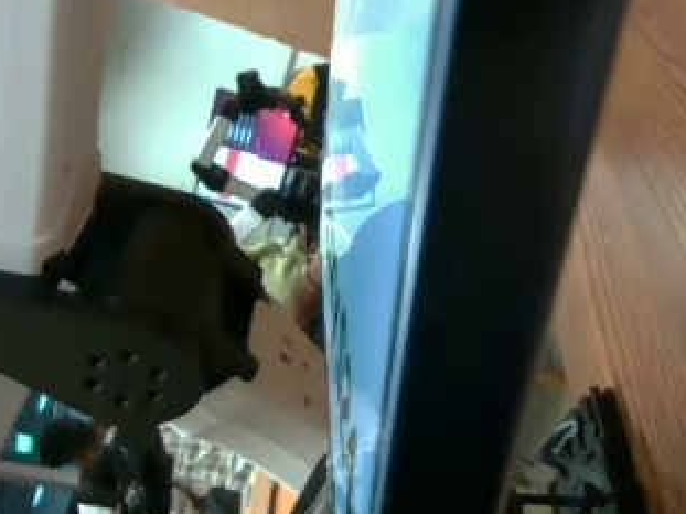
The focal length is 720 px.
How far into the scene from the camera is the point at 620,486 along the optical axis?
50.5 centimetres

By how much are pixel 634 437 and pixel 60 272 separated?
1.411 ft

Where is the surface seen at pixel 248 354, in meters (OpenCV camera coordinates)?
(-0.040, 0.042, 0.317)

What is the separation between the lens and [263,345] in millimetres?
333

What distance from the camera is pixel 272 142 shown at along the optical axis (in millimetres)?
2512

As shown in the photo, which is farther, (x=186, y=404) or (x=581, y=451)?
(x=581, y=451)

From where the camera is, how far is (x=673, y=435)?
1.585 ft

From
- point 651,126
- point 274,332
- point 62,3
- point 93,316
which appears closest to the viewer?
point 62,3

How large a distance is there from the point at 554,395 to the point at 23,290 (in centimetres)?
51.5

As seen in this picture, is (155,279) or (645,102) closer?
(155,279)

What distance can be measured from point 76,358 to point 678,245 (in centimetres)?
43.5

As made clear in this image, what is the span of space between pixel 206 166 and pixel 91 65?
7.721 feet

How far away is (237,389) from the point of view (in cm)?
31.5

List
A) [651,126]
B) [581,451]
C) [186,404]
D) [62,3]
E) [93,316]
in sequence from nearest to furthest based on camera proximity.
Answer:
[62,3], [93,316], [186,404], [581,451], [651,126]

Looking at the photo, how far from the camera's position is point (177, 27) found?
12.122ft

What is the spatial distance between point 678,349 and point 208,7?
588mm

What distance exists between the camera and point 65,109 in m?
0.246

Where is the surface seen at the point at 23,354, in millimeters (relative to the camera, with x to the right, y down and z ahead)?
(-123, 37, 289)

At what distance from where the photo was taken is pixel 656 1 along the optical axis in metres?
0.654

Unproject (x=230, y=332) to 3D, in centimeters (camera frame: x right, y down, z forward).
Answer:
(-4.8, 3.2, 31.5)

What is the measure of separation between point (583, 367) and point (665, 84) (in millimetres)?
261

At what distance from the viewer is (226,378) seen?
1.010 ft

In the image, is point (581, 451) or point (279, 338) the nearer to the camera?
point (279, 338)
